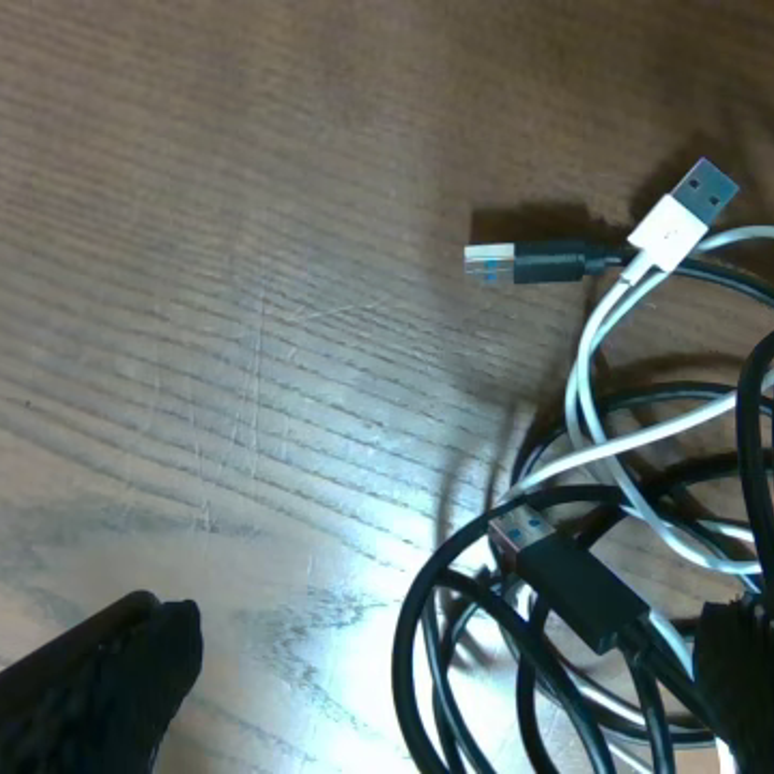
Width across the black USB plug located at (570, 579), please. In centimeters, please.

1.4 cm

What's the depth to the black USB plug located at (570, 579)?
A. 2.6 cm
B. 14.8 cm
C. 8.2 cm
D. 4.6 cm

B

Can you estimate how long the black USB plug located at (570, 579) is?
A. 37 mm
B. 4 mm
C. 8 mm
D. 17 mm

A

